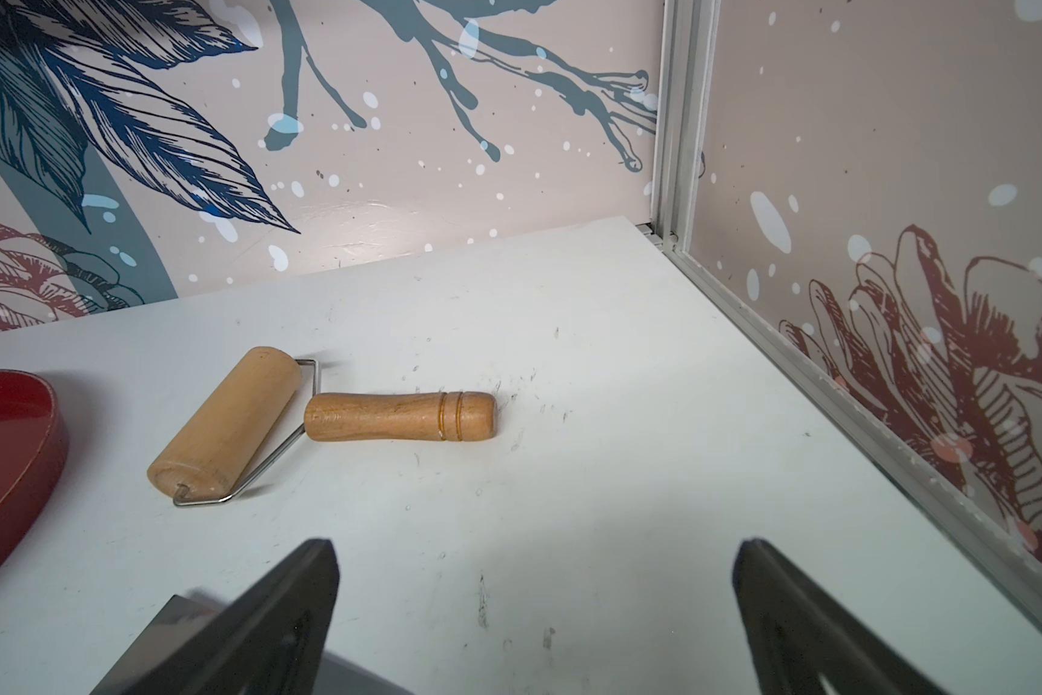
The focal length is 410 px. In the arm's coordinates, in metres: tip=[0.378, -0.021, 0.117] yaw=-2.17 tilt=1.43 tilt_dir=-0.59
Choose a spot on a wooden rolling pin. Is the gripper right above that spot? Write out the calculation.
Wooden rolling pin: at (228, 424)
Spot straight below the gripper: below the picture
Gap right in the picture ~ -0.196 m
Gap up in the picture ~ 0.123 m
Picture right, in the arm's axes = (cos(yaw), sin(yaw)) = (cos(-2.17), sin(-2.17)) = (-0.564, -0.826)
Picture up, in the arm's axes = (-sin(yaw), cos(yaw)) = (0.826, -0.564)
Move = gap right * picture right + gap up * picture up = -0.196 * (-0.564, -0.826) + 0.123 * (0.826, -0.564) = (0.212, 0.093) m
New position = tip + move = (0.378, -0.021) + (0.212, 0.093) = (0.590, 0.072) m
Distance to move = sqrt(0.212**2 + 0.093**2) = 0.232 m
Lined up (within 0.02 m)? 0.232 >= 0.02, so no
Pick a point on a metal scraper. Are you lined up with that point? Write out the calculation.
Metal scraper: at (183, 617)
Spot straight below the gripper: below the picture
Gap right in the picture ~ -0.177 m
Gap up in the picture ~ 0.036 m
Picture right, in the arm's axes = (cos(yaw), sin(yaw)) = (cos(-2.17), sin(-2.17)) = (-0.564, -0.826)
Picture up, in the arm's axes = (-sin(yaw), cos(yaw)) = (0.826, -0.564)
Move = gap right * picture right + gap up * picture up = -0.177 * (-0.564, -0.826) + 0.036 * (0.826, -0.564) = (0.130, 0.126) m
New position = tip + move = (0.378, -0.021) + (0.130, 0.126) = (0.508, 0.105) m
Distance to move = sqrt(0.130**2 + 0.126**2) = 0.181 m
Lined up (within 0.02 m)? 0.181 >= 0.02, so no
